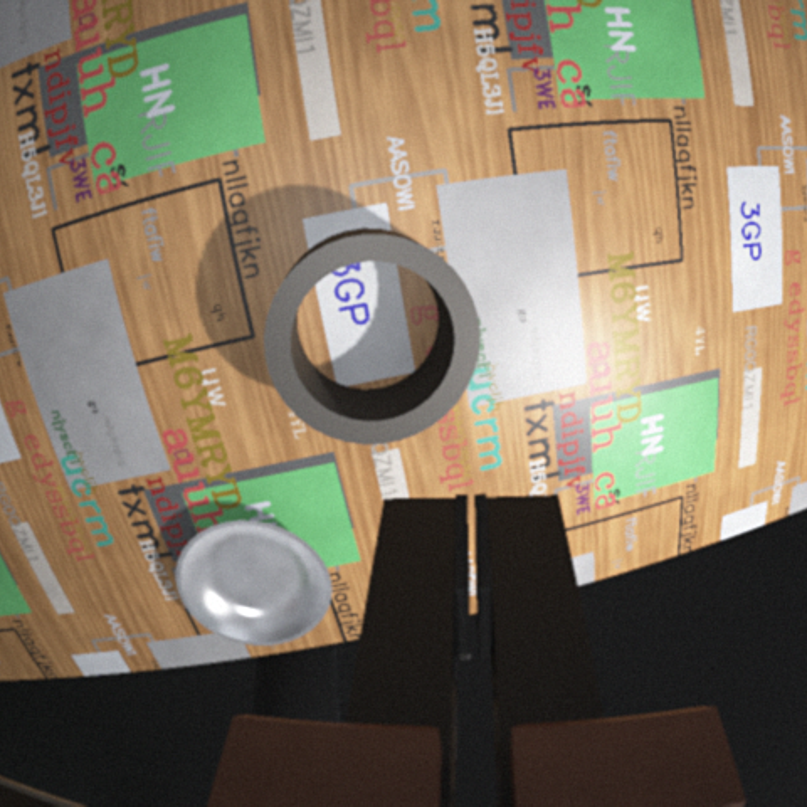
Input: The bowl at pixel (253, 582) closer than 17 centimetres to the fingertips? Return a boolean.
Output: False
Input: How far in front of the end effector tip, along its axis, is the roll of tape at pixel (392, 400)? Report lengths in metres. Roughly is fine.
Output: Approx. 0.19 metres.
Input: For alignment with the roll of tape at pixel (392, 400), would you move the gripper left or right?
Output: Left, as far as I can tell.
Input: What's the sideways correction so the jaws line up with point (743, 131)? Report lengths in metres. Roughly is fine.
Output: 0.17 metres to the right.
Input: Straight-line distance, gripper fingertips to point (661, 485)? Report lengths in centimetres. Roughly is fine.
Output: Estimated at 32 centimetres.
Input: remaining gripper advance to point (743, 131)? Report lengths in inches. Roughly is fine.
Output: Around 11 inches forward.
